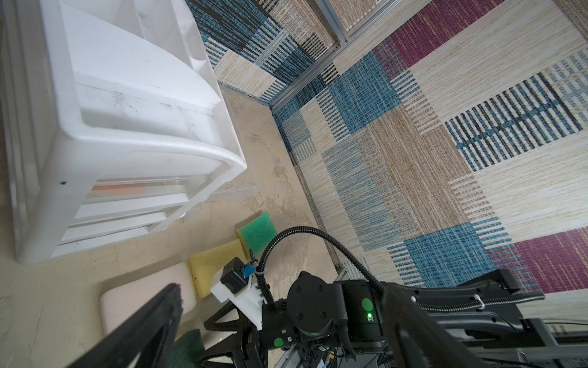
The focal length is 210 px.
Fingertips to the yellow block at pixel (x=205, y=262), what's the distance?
13.4 in
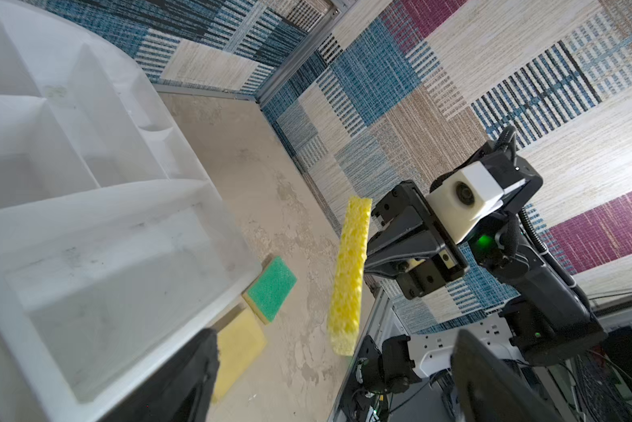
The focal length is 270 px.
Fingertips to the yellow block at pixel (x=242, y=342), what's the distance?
16.3 in
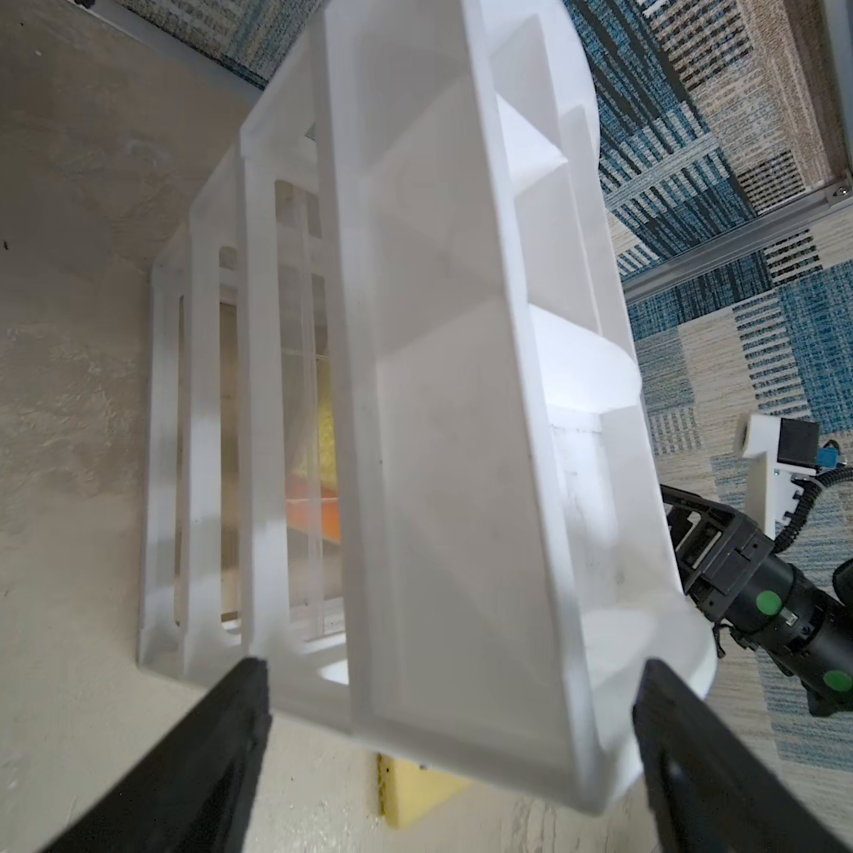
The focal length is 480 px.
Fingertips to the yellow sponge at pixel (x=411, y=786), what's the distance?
12.0 in
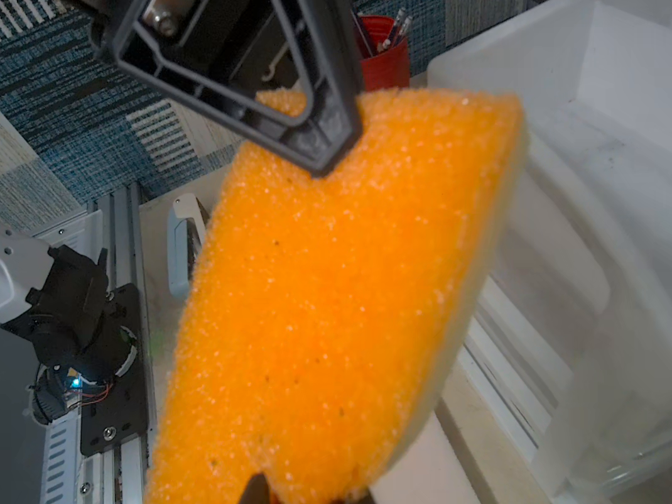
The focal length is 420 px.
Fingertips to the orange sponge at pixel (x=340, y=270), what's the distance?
1.9 in
